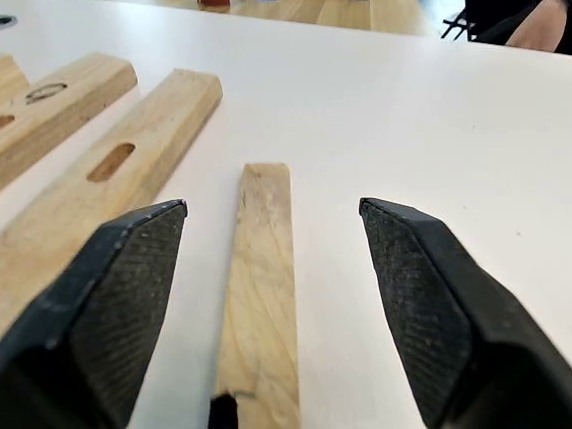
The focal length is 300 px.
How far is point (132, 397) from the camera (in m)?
0.067
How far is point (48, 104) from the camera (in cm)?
19.5
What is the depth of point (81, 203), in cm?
13.7
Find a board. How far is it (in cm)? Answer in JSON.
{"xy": [258, 361], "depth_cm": 10.1}
